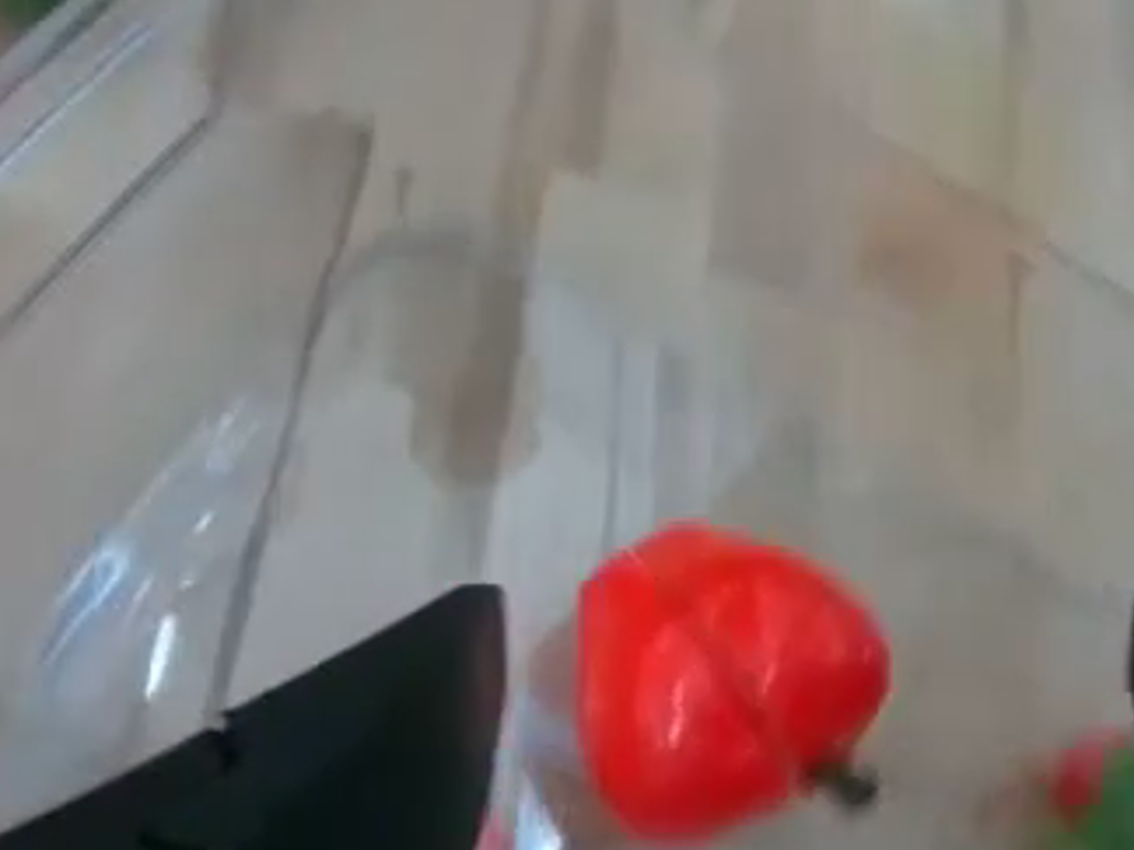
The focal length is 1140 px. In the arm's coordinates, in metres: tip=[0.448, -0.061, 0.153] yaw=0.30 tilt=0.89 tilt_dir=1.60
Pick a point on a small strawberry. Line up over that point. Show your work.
Small strawberry: at (1100, 806)
Spot straight below the gripper: (607, 813)
Gap right in the image ≈ 0.113 m
Gap up in the image ≈ 0.012 m
Image right, in the arm's axes = (cos(yaw), sin(yaw)) = (cos(0.30), sin(0.30)) = (0.955, 0.296)
Image up, in the arm's axes = (-sin(yaw), cos(yaw)) = (-0.296, 0.955)
Move = gap right × image right + gap up × image up = 0.113 × (0.955, 0.296) + 0.012 × (-0.296, 0.955) = (0.104, 0.045) m
Goal = tip + move = (0.448, -0.061) + (0.104, 0.045) = (0.552, -0.016) m
Distance to move = √(0.104² + 0.045²) = 0.113 m
Lined up before moving (within 0.02 m)? 0.113 ≥ 0.02, so no
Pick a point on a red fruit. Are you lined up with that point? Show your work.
Red fruit: at (719, 683)
Spot straight below the gripper: (607, 813)
Gap right in the image ≈ 0.017 m
Gap up in the image ≈ 0.021 m
Image right, in the arm's axes = (cos(yaw), sin(yaw)) = (cos(0.30), sin(0.30)) = (0.955, 0.296)
Image up, in the arm's axes = (-sin(yaw), cos(yaw)) = (-0.296, 0.955)
Move = gap right × image right + gap up × image up = 0.017 × (0.955, 0.296) + 0.021 × (-0.296, 0.955) = (0.010, 0.025) m
Goal = tip + move = (0.448, -0.061) + (0.010, 0.025) = (0.458, -0.036) m
Distance to move = √(0.010² + 0.025²) = 0.027 m
Lined up (within 0.02 m)? 0.027 ≥ 0.02, so no
